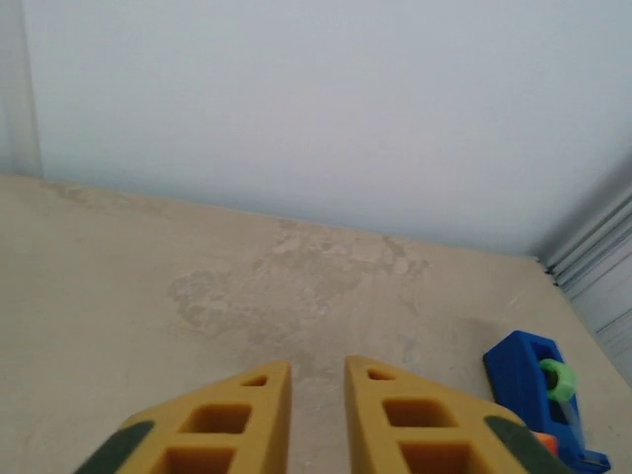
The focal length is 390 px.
| depth to point (x=599, y=91) (centimeters) | 56.9 |
| est. distance point (x=599, y=91) to point (x=345, y=429) (centimeters) | 60.0 |
| lens-to-point (x=139, y=227) distance (centimeters) | 45.5 |
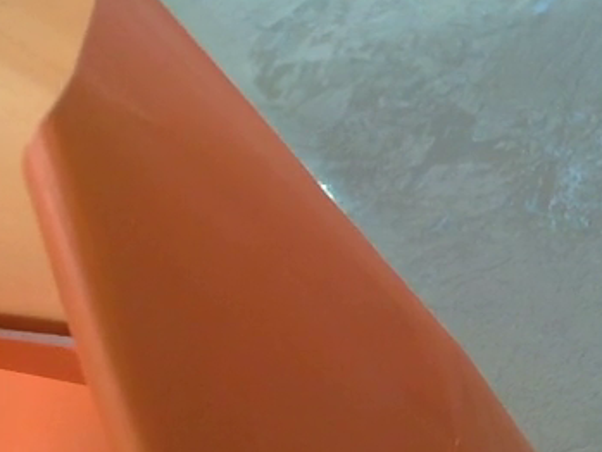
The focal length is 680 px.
| depth to point (x=244, y=285) (centimeters) | 8.7 |
| est. distance point (x=95, y=321) to point (x=249, y=95) (centimeters) | 33.4 |
| lens-to-point (x=249, y=95) distance (centimeters) | 39.5 |
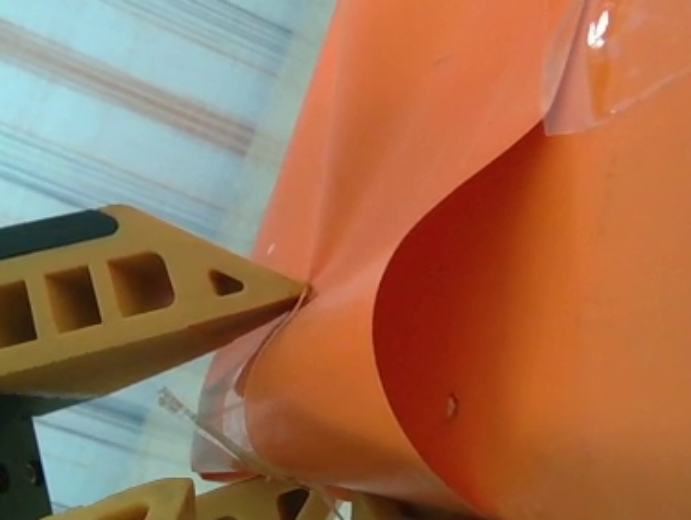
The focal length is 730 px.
| depth to point (x=367, y=509) (centimeters) | 8.3 |
| est. distance point (x=286, y=480) to point (x=257, y=23) (centimeters) | 65.1 |
| lens-to-point (x=465, y=391) distance (centimeters) | 5.8 |
